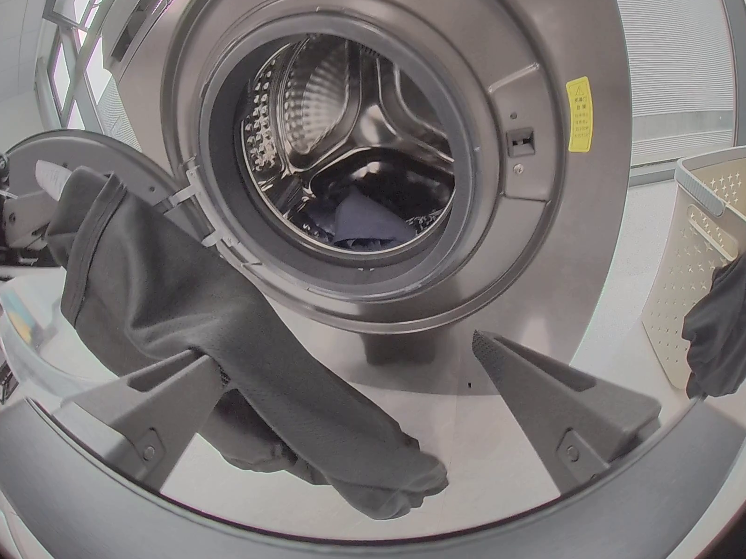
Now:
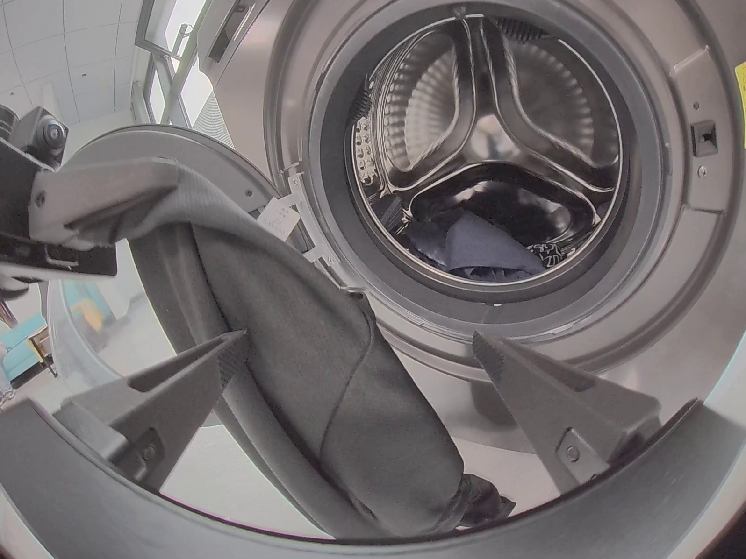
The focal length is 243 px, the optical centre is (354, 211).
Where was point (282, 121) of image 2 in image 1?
[177, 120]
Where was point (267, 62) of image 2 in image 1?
[162, 66]
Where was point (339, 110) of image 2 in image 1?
[225, 112]
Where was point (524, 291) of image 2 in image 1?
[389, 258]
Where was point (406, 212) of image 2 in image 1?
[307, 190]
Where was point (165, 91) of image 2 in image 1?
[70, 67]
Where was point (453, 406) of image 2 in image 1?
[353, 358]
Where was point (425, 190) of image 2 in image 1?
[322, 170]
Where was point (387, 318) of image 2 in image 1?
[285, 287]
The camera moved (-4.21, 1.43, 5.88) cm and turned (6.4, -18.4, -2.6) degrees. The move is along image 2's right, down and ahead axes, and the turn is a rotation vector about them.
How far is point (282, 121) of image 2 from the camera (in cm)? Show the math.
Same point in image 1: (177, 120)
Lens distortion: too large to triangulate
Estimated depth ≈ 27.5 cm
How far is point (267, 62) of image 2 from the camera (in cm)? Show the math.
Same point in image 1: (162, 66)
Lens distortion: too large to triangulate
Estimated depth ≈ 23.7 cm
